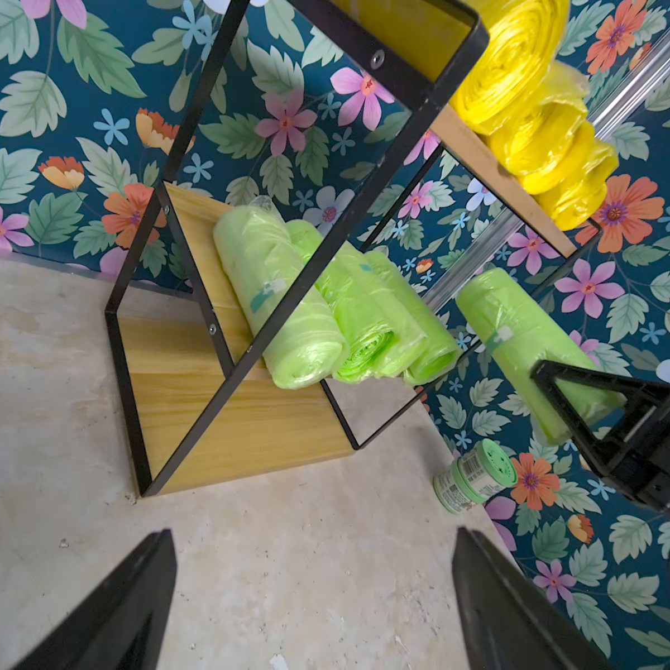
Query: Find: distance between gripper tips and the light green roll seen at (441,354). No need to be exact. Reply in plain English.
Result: I estimate 294 mm.
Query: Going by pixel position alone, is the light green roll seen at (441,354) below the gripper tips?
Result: No.
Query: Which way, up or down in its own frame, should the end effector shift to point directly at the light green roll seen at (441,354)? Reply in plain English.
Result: It's down.
